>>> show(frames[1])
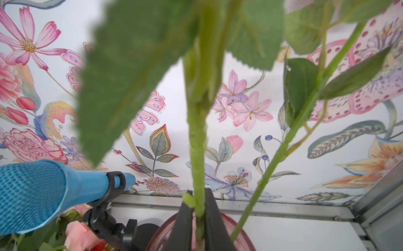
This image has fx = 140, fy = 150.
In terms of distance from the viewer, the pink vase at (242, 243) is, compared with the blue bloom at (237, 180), closer.
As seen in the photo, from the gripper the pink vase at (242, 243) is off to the right.
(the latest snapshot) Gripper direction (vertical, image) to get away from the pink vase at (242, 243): up.
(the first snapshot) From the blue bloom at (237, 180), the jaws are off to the left as seen in the photo.
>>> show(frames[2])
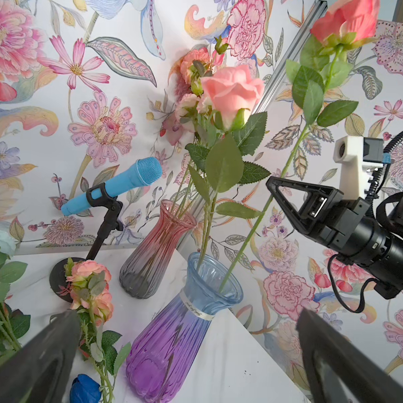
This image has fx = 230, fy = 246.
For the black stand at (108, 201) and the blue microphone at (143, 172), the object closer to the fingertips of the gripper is the blue microphone.
